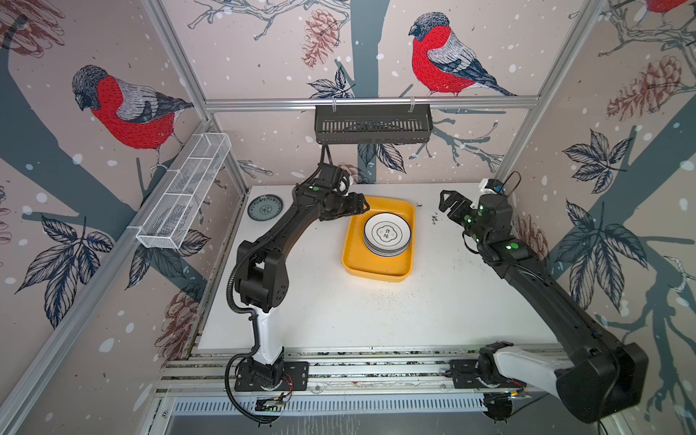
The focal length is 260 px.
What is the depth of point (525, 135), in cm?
103.7
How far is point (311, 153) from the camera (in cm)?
114.5
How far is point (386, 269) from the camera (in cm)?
95.6
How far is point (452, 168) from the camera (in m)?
1.21
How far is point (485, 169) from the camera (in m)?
1.21
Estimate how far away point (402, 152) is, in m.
1.14
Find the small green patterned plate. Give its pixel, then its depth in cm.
(265, 207), 115.1 cm
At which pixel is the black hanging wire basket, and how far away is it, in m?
(335, 124), 0.952 m
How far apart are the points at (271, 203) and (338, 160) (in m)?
0.35
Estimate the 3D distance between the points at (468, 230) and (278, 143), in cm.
81.4
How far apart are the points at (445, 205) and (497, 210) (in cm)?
16.8
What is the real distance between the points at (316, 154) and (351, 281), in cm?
56.0
